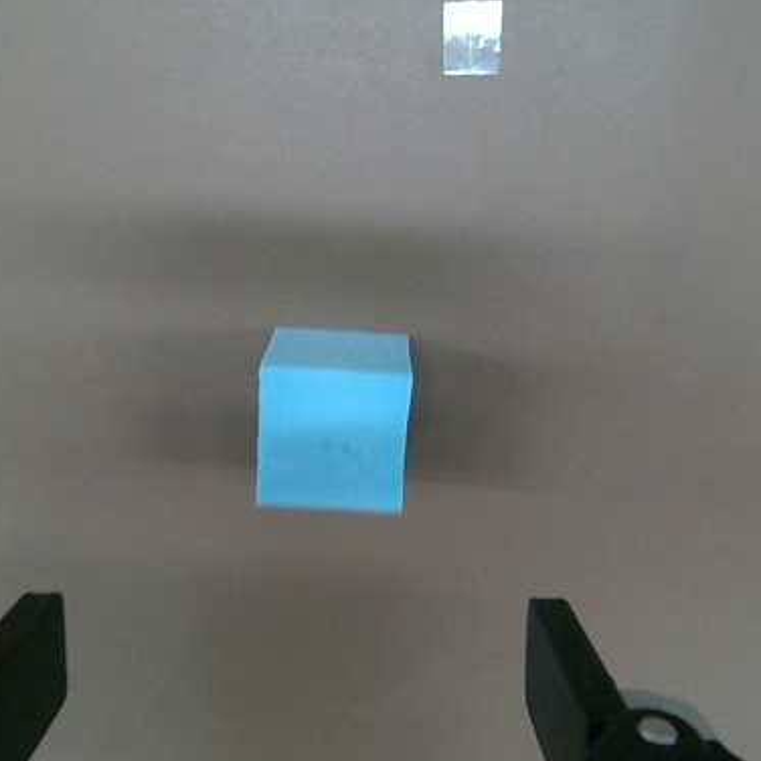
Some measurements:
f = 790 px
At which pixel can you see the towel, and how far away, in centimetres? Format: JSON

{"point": null, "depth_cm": null}

